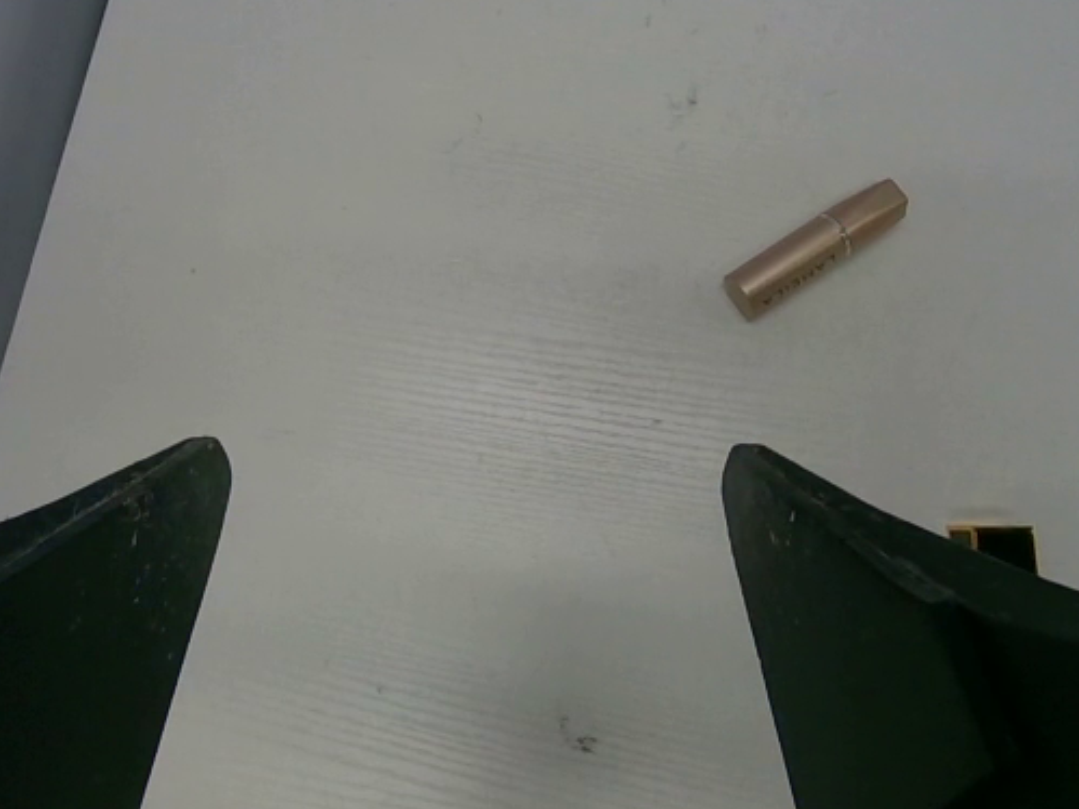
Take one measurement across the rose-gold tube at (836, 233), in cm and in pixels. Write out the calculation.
True span ≈ 8.2 cm
Endpoints: (733, 302), (901, 191)
Span in pixels = √((901 − 733)² + (302 − 191)²) = 201 px
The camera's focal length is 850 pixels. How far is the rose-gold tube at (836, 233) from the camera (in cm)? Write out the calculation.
Depth = focal length × true span ÷ span in pixels = 850 × 8.2 ÷ 201 = 34.7 cm
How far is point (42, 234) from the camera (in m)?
0.395
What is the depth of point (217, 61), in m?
0.403
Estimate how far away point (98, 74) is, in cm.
40.8
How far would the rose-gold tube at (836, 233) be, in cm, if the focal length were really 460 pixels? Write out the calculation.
Depth = focal length × true span ÷ span in pixels = 460 × 8.2 ÷ 201 = 18.8 cm
